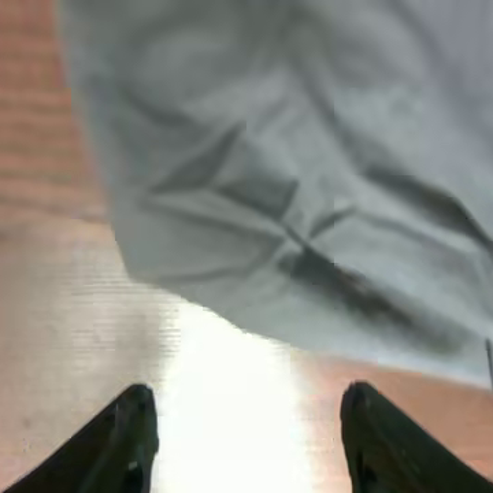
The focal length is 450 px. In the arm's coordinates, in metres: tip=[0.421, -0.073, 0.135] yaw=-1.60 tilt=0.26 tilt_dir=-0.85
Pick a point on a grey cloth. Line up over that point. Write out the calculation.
Grey cloth: pixel (358, 163)
Where the gripper would land: (195, 236)
Offset right in the picture ≈ 0.085 m
Offset up in the picture ≈ 0.037 m
Picture right, in the arm's axes = (cos(yaw), sin(yaw)) = (cos(-1.60), sin(-1.60)) = (-0.029, -1.000)
Picture up, in the arm's axes = (-sin(yaw), cos(yaw)) = (1.000, -0.029)
Move = offset right * picture right + offset up * picture up = 0.085 * (-0.029, -1.000) + 0.037 * (1.000, -0.029) = (0.035, -0.086) m
Goal = tip + move = (0.421, -0.073) + (0.035, -0.086) = (0.456, -0.159) m
Distance to move = sqrt(0.035^2 + (-0.086)^2) = 0.093 m
Already lined up (within 0.02 m)? 0.093 >= 0.02, so no
